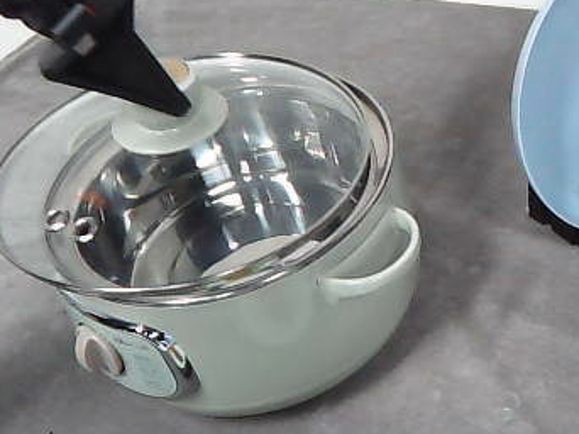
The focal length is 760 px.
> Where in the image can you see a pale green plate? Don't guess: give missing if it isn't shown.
missing
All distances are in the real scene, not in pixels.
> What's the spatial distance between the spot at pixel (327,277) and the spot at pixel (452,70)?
about 40.7 centimetres
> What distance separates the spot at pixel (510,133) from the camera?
about 69.0 centimetres
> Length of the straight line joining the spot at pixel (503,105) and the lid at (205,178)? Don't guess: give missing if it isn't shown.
about 29.5 centimetres
